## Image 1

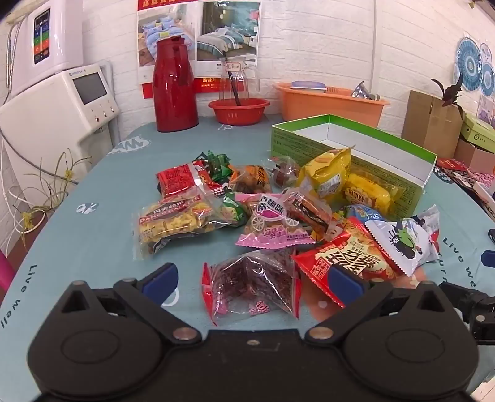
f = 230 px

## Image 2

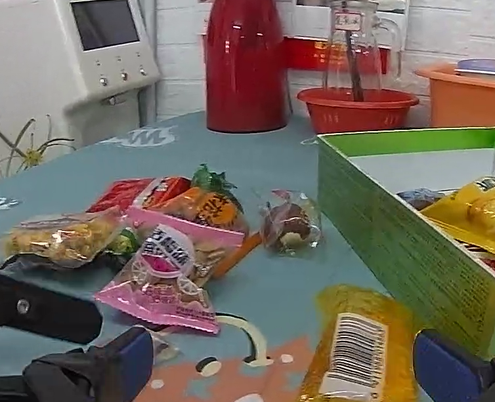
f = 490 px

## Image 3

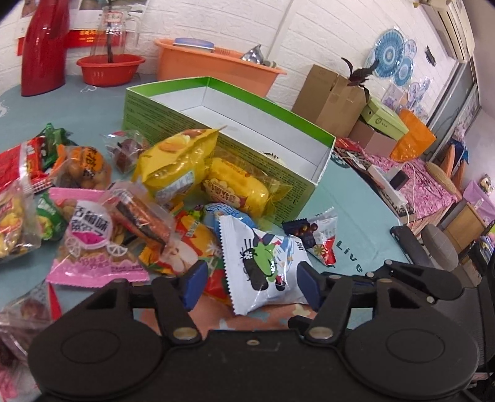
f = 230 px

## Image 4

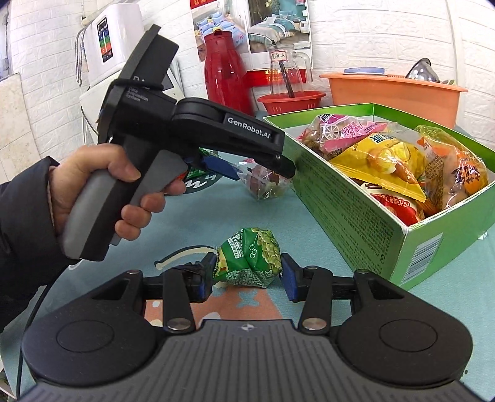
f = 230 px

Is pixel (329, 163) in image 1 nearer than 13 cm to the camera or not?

no

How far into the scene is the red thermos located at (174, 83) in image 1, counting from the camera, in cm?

~55.1 cm

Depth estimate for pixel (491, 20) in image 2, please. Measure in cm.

~66.6 cm

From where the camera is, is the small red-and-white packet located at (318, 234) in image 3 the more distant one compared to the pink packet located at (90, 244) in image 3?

yes

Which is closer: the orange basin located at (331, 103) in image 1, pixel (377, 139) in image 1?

pixel (377, 139) in image 1

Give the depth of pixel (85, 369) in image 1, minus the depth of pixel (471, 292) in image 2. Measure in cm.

-17.7 cm

